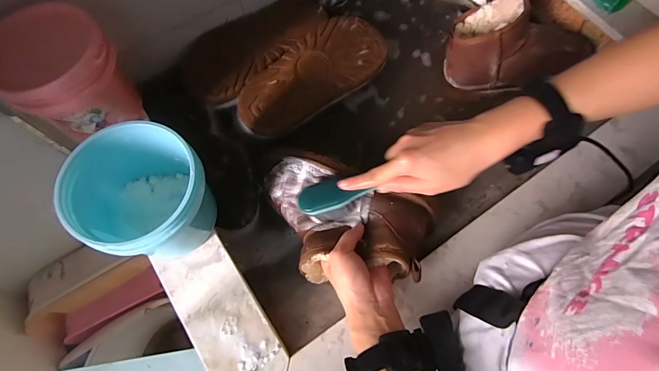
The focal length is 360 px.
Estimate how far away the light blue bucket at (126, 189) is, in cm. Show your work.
Edge pixels: (53, 201), (215, 201)
Physical size ≈ 16.6 cm
Apparent size = 215 − 53 = 162 px
Depth = focal length × physical size ÷ apparent size = 360 × 16.6 ÷ 162 = 36.9 cm
